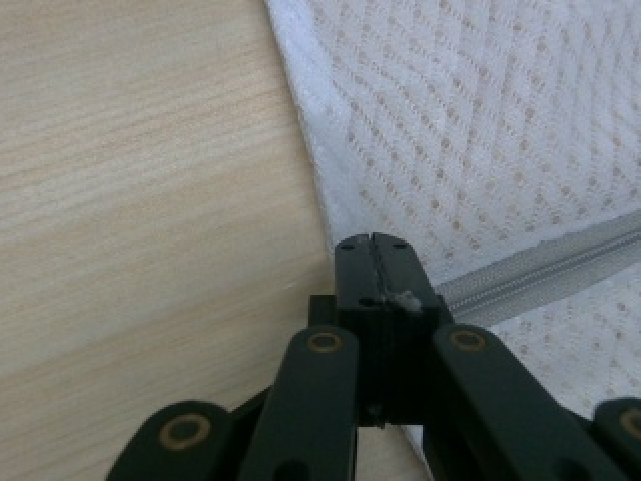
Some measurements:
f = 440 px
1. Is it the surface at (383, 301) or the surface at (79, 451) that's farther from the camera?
The surface at (79, 451).
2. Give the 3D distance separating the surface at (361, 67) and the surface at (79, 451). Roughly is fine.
Somewhere around 13 cm.
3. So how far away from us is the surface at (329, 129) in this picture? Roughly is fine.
Close to 13 cm.
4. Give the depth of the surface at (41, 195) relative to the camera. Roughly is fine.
That's 12 cm.
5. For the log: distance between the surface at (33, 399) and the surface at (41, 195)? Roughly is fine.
They're about 5 cm apart.
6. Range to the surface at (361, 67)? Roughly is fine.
13 cm from the camera.
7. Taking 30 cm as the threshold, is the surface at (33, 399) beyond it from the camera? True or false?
False.
